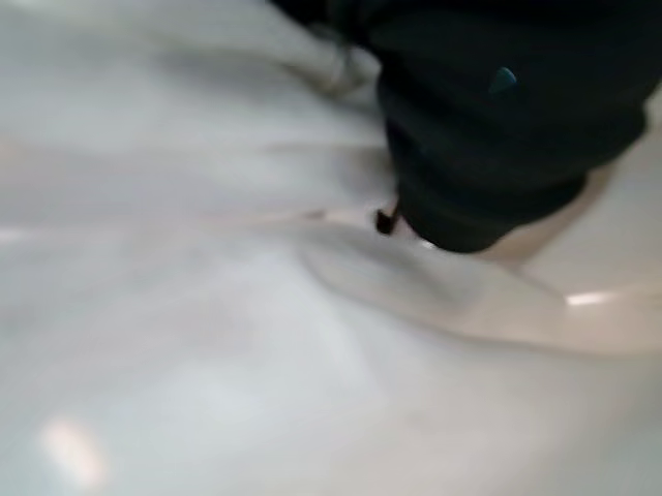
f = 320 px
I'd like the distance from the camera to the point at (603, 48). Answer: 0.089 m.
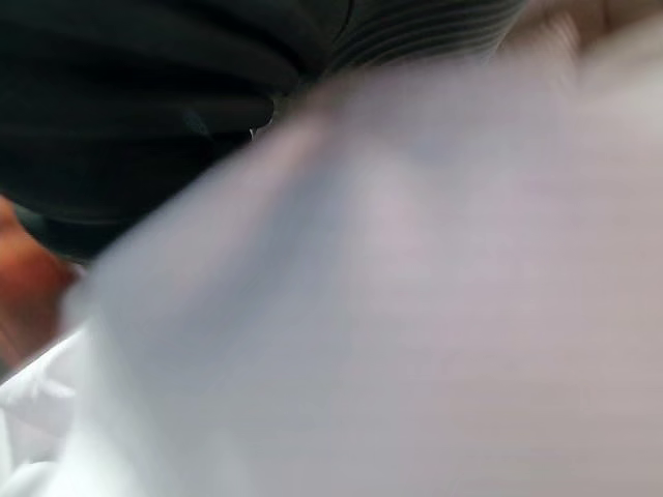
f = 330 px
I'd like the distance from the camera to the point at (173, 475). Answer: 0.064 m.
